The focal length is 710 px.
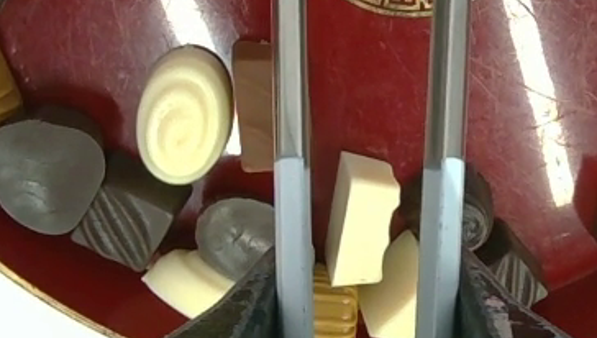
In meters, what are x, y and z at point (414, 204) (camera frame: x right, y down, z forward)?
(0.036, 0.011, 0.216)

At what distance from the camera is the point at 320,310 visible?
0.210 meters

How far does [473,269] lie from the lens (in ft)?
0.387

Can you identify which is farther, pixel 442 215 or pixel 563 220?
pixel 563 220

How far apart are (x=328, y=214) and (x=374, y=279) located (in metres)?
0.024

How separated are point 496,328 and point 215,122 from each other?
120 mm

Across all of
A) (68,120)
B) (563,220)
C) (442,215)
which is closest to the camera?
(442,215)

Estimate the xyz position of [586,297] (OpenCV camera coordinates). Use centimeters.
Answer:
(9.6, 4.3, 22.7)

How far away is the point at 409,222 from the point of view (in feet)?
0.714

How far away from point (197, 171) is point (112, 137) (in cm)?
2.8

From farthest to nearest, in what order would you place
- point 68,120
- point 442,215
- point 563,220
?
point 563,220 > point 68,120 > point 442,215

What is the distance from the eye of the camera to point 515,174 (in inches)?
8.54

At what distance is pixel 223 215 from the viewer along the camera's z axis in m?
0.204

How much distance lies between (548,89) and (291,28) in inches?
4.74

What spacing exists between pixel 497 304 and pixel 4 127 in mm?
141

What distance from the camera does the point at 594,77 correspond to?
0.669 ft

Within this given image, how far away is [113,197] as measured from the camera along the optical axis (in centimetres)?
20.3

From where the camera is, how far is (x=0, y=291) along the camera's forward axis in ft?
0.773

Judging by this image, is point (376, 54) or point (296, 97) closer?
point (296, 97)

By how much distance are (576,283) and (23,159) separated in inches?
6.85

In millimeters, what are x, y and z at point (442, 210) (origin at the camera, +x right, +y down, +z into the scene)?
(22, 6, 105)

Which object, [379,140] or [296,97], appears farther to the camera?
[379,140]

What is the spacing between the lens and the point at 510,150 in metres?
0.214
